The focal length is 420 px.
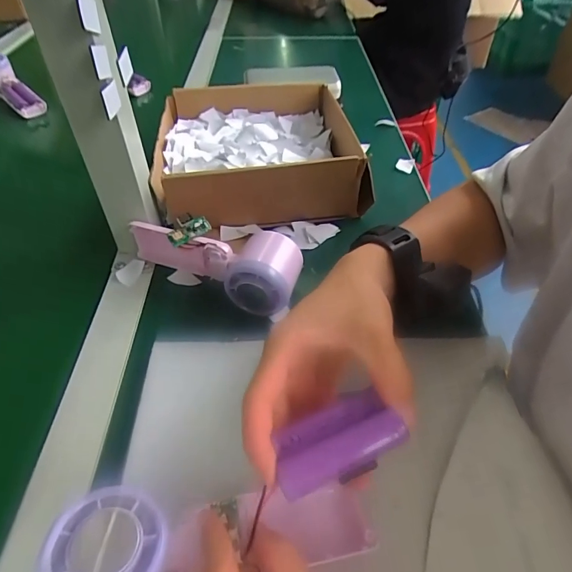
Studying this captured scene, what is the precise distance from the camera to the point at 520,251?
13.87 inches

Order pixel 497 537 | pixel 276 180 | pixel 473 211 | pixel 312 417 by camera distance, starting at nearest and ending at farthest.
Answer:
pixel 312 417 → pixel 497 537 → pixel 473 211 → pixel 276 180

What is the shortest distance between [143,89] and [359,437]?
2.250ft

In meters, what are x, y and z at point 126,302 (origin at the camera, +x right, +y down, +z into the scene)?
(-0.146, 0.016, 0.388)

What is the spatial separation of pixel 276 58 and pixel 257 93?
46.6cm

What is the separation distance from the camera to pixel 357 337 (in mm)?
230

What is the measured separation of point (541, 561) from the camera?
0.768 ft

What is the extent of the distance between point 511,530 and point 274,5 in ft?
3.83

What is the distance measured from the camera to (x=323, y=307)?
24.1cm

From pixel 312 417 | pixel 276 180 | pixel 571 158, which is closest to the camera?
pixel 312 417

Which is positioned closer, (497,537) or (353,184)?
(497,537)

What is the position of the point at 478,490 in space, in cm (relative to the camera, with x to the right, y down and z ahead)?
(11.7, 12.4, 25.8)

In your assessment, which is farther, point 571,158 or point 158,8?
point 158,8

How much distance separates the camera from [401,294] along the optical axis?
31.6 cm

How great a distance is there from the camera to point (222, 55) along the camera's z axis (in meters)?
0.91

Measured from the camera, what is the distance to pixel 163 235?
1.270 feet

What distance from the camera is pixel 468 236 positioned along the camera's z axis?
0.35m

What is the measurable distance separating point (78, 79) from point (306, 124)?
0.31 m

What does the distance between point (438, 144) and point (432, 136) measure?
6.0 cm

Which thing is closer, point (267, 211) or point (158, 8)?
point (267, 211)

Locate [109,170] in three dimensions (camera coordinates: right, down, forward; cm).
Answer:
(-15.1, -9.9, 36.4)

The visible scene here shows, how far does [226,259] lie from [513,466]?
0.26 meters

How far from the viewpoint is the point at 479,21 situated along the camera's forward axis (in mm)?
1420
